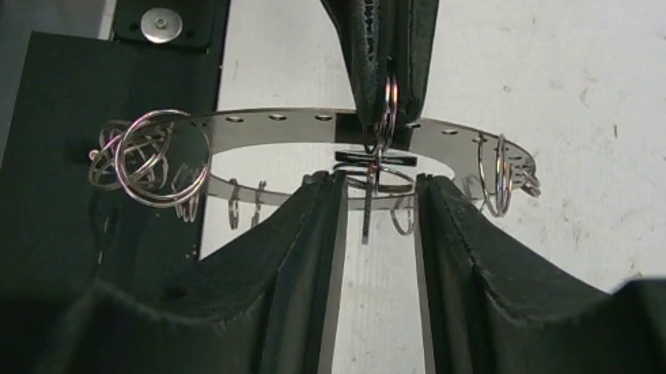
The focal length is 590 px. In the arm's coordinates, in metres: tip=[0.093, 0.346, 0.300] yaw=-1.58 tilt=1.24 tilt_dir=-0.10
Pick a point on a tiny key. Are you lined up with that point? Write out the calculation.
Tiny key: pixel (373, 161)
Going straight down, the gripper lands at: (379, 185)
Error right in the image ≈ -0.004 m
Error up in the image ≈ 0.003 m
Image right, in the arm's axes = (cos(yaw), sin(yaw)) = (cos(-1.58), sin(-1.58)) = (-0.009, -1.000)
Image up, in the arm's axes = (-sin(yaw), cos(yaw)) = (1.000, -0.009)
Move = error right × image right + error up × image up = -0.004 × (-0.009, -1.000) + 0.003 × (1.000, -0.009) = (0.003, 0.004) m
Goal = tip + move = (0.093, 0.346) + (0.003, 0.004) = (0.096, 0.350) m
Length of the move = √(0.003² + 0.004²) = 0.005 m
Lined up (within 0.02 m)? 0.005 < 0.02, so yes
